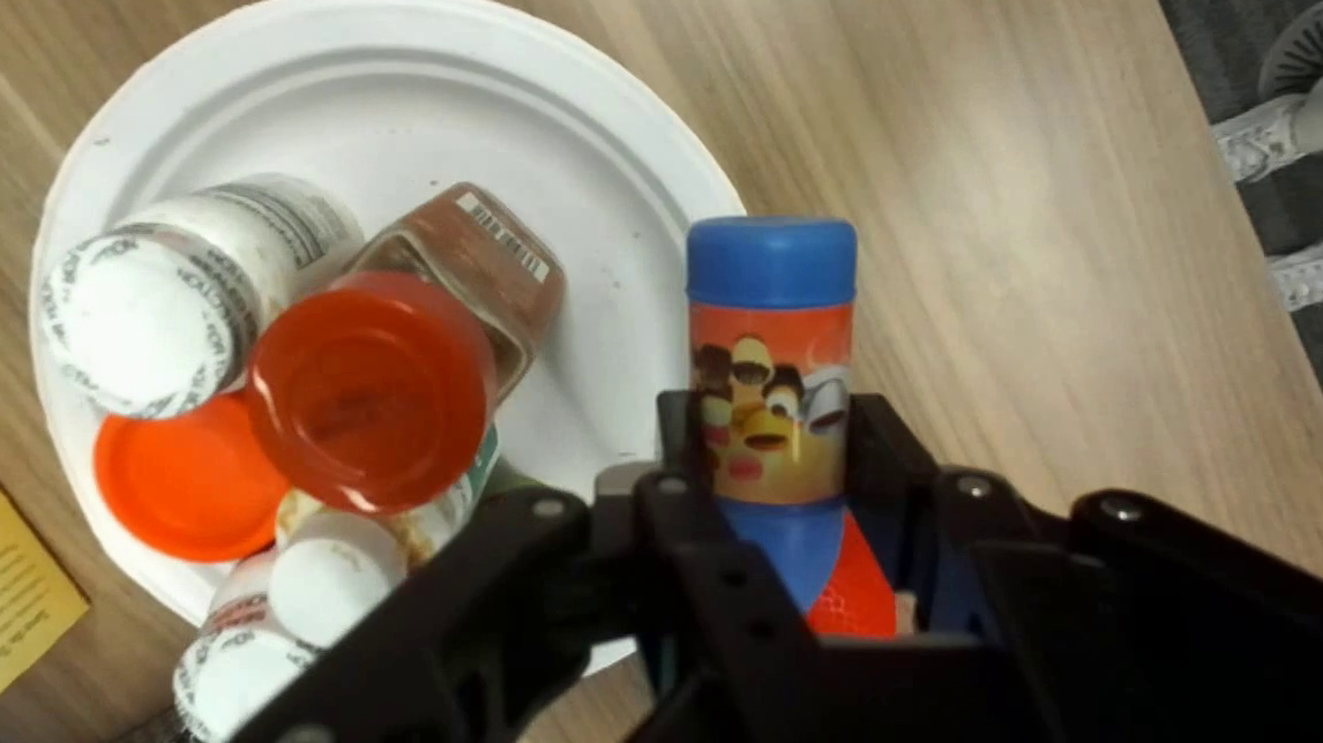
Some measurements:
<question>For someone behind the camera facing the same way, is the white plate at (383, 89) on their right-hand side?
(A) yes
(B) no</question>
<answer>B</answer>
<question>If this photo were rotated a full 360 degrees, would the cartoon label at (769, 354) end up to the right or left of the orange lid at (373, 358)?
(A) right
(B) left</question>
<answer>A</answer>
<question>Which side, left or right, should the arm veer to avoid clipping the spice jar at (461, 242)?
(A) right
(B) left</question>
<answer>A</answer>
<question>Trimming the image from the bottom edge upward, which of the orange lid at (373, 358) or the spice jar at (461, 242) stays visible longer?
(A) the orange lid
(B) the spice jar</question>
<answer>B</answer>
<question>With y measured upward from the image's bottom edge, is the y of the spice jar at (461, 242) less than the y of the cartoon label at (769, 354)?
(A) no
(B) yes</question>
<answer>A</answer>
